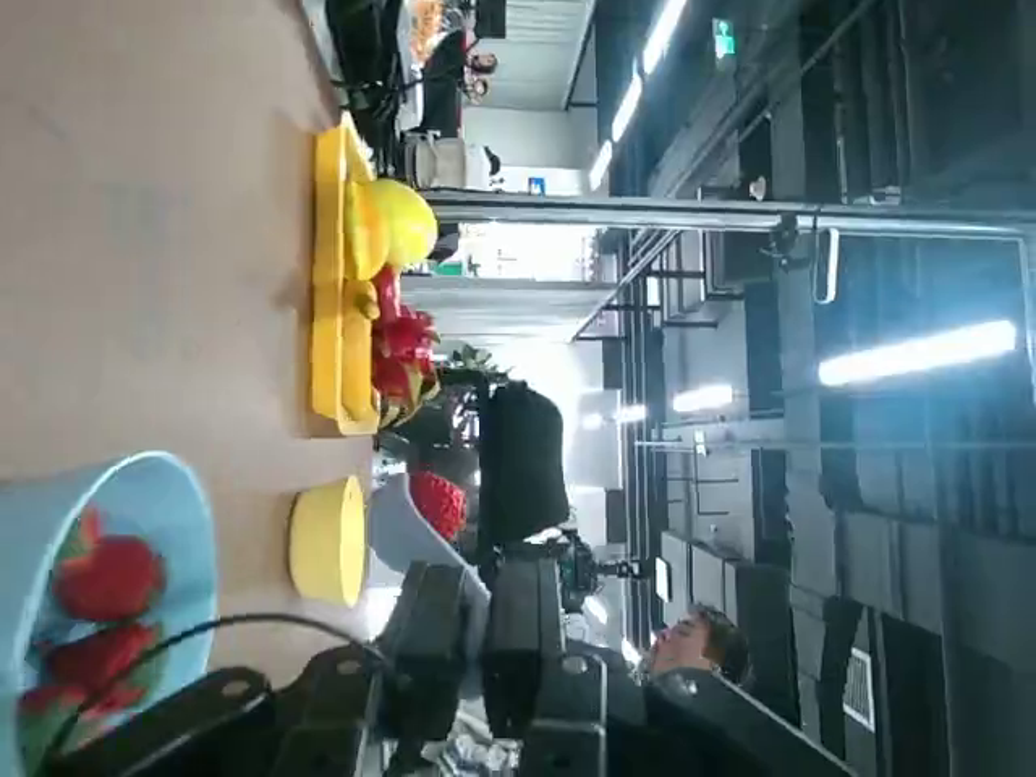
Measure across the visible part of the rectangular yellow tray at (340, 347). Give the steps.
True size ≈ 31.0 cm
Opposite edges: (339, 127), (345, 434)
Size in the image = √((345 - 339)² + (434 - 127)²) = 307 px
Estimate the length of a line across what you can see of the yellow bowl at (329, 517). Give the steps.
True size ≈ 9.7 cm
Opposite edges: (328, 486), (328, 599)
Size in the image = 599 - 486 = 113 px
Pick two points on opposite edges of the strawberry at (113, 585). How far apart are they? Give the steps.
True size ≈ 2.8 cm
Opposite edges: (91, 554), (135, 616)
Size in the image = √((135 - 91)² + (616 - 554)²) = 76 px
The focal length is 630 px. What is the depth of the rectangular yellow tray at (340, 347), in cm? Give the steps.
Distance from the camera = focal length · true size / size in the image = 630 · 31.0 / 307 = 63.6 cm
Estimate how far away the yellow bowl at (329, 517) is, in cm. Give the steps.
Distance from the camera = focal length · true size / size in the image = 630 · 9.7 / 113 = 54.1 cm
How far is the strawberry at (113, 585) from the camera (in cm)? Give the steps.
Distance from the camera = focal length · true size / size in the image = 630 · 2.8 / 76 = 23.2 cm
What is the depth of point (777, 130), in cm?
441.2
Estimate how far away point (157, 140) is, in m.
0.32
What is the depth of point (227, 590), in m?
0.41
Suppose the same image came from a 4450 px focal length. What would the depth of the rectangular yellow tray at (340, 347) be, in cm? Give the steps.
Distance from the camera = focal length · true size / size in the image = 4450 · 31.0 / 307 = 449.3 cm
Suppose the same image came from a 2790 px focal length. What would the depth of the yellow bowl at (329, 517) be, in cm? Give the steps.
Distance from the camera = focal length · true size / size in the image = 2790 · 9.7 / 113 = 239.5 cm
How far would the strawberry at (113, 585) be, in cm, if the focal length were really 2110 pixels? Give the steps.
Distance from the camera = focal length · true size / size in the image = 2110 · 2.8 / 76 = 77.7 cm
